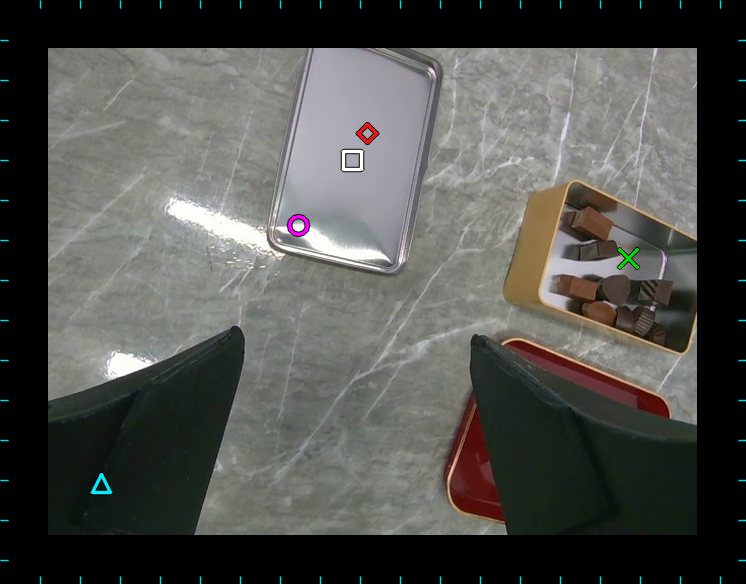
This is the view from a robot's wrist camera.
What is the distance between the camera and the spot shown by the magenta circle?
around 12.8 in

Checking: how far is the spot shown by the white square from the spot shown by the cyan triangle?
around 12.0 in

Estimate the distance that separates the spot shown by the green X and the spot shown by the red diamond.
around 12.2 in

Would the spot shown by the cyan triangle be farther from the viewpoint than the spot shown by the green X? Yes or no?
no

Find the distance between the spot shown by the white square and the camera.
around 13.2 in

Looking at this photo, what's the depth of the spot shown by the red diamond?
around 13.4 in

